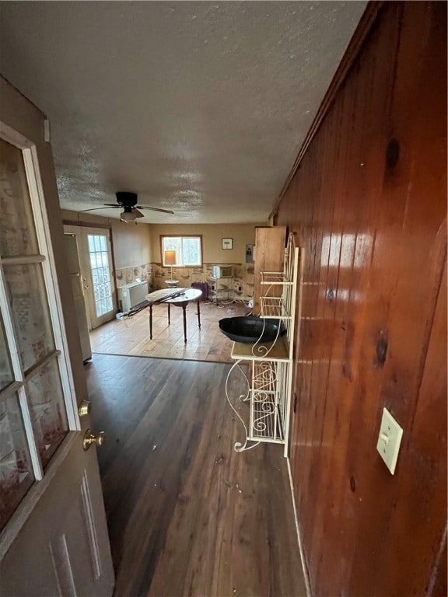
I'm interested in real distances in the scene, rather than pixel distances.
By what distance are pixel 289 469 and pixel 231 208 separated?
3432 millimetres

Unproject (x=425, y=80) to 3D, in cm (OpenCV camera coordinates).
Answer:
(34, -37, 41)

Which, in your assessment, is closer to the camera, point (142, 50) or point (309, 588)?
point (142, 50)

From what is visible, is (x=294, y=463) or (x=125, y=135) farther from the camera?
(x=294, y=463)

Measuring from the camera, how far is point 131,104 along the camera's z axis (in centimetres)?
95

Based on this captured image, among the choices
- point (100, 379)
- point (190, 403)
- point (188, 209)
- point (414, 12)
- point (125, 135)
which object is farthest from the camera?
point (188, 209)

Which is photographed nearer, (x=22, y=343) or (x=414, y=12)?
(x=414, y=12)

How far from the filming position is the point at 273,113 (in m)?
1.01

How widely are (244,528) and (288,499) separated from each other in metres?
0.34

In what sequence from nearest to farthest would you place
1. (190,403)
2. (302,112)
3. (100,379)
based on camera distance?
(302,112), (190,403), (100,379)

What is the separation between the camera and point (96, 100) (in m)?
0.92

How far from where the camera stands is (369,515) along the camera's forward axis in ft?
1.97

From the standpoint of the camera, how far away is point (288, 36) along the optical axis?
62 cm

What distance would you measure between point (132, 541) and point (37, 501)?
1.05 metres

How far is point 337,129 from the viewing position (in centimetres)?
86

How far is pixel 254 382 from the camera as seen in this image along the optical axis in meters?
2.53

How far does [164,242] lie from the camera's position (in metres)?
7.32

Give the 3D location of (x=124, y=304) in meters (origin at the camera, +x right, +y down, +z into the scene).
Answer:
(-2.28, 0.13, 5.64)

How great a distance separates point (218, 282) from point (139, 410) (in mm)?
4870

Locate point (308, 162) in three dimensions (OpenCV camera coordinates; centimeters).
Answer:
(45, -73, 133)

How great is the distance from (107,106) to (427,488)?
1440 mm

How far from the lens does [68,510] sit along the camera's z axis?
811mm

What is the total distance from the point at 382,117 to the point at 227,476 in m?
2.06
